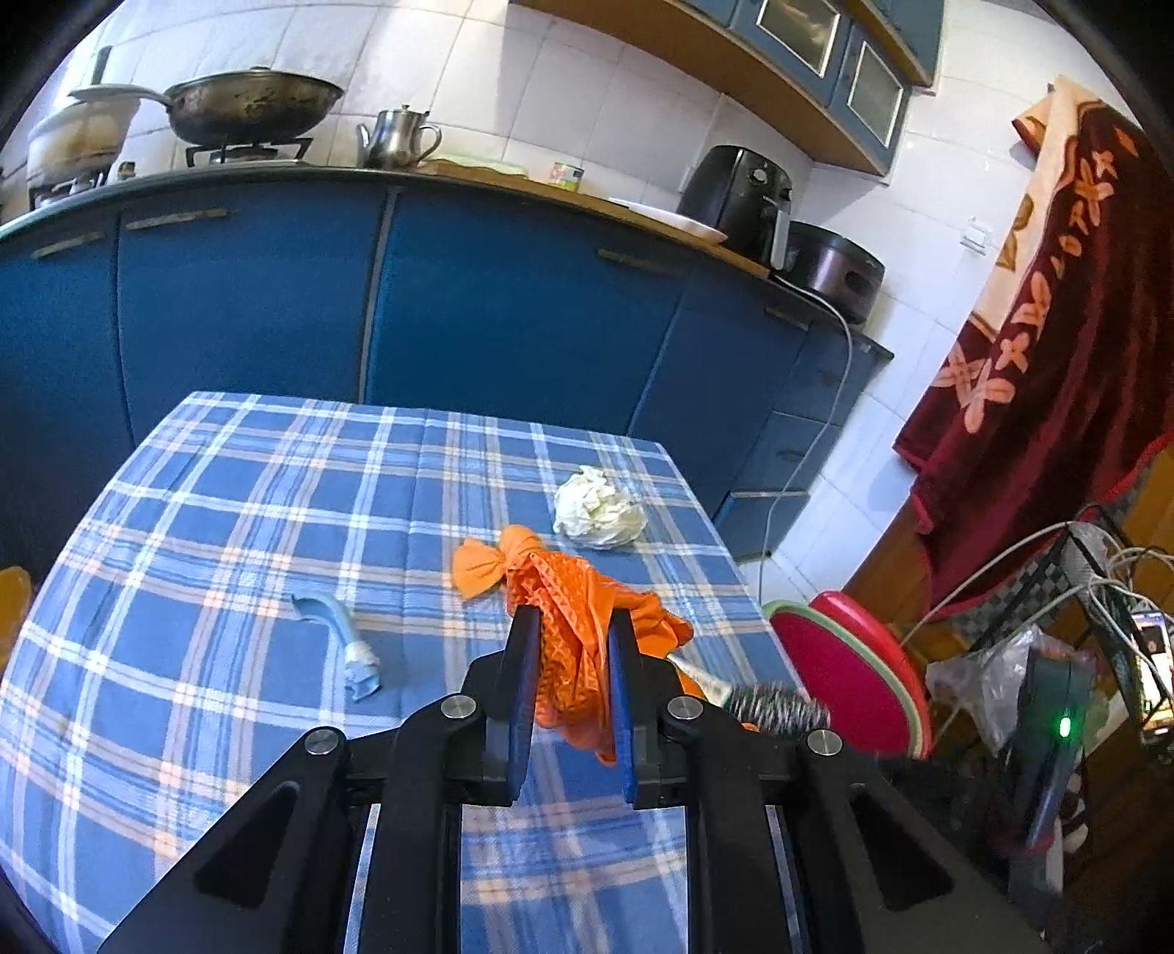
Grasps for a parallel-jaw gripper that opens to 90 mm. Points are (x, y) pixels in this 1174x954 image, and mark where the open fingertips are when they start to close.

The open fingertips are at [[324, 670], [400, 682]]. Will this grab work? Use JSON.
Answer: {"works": true}

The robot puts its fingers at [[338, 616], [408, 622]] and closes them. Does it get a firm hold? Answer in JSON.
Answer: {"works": false, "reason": "finger_hits_object"}

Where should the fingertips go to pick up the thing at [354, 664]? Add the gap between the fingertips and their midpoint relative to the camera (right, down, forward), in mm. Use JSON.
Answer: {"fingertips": [[318, 645], [368, 619]], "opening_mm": 34, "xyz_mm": [-129, 72, 219]}

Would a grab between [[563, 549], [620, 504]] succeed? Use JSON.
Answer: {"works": true}

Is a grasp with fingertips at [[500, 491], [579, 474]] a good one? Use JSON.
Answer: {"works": false, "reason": "misses"}

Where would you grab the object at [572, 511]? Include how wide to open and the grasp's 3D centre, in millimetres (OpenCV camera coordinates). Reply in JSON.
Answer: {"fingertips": [[549, 498], [634, 553]], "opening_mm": 79, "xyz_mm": [10, 18, 343]}

